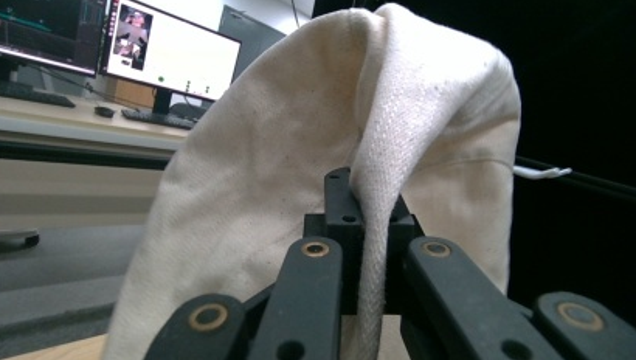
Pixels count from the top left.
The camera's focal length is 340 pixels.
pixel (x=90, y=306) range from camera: 133 centimetres
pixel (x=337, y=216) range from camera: 9 centimetres
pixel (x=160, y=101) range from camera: 174 centimetres
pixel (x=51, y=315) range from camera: 124 centimetres
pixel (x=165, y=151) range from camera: 137 centimetres
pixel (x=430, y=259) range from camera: 7 centimetres
